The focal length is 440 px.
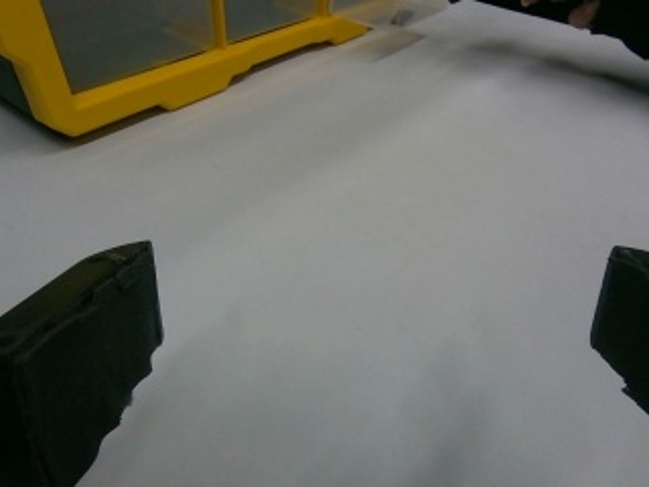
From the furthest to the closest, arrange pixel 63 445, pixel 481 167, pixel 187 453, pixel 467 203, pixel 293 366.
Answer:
1. pixel 481 167
2. pixel 467 203
3. pixel 293 366
4. pixel 187 453
5. pixel 63 445

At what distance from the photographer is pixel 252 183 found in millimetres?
247

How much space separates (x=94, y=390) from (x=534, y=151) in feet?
0.989

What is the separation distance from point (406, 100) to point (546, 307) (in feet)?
0.673

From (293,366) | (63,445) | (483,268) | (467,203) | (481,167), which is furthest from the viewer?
(481,167)

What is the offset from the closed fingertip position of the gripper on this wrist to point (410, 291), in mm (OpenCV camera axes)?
(26, 14, 83)

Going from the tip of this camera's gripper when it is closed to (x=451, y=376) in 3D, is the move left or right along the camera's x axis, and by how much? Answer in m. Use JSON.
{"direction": "right", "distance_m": 0.036}

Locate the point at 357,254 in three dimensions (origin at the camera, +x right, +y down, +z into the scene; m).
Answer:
(0.016, 0.005, 0.211)

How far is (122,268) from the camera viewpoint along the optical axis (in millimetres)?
79

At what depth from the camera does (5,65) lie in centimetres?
23.3

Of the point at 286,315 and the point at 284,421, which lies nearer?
the point at 284,421

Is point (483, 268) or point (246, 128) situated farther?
point (246, 128)

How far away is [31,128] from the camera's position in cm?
27.2

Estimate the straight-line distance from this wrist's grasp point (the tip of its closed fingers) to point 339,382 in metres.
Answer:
0.065

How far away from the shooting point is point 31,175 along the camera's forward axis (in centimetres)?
23.8

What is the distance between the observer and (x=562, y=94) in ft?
1.215

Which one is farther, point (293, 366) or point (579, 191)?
point (579, 191)

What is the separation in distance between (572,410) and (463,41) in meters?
0.400

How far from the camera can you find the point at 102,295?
2.85 inches

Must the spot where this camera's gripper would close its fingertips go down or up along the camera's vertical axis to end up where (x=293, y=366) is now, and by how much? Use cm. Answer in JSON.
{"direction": "down", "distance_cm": 3.8}

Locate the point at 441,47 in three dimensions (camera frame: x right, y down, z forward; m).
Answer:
(0.116, -0.194, 0.432)

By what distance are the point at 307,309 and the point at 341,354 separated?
0.025m

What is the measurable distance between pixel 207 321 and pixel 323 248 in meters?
0.065

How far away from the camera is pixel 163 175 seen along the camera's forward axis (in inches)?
9.72

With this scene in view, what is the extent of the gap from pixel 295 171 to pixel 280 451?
15.9 centimetres

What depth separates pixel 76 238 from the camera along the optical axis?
0.206 m

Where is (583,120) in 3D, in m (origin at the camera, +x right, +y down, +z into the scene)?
(0.202, -0.096, 0.337)
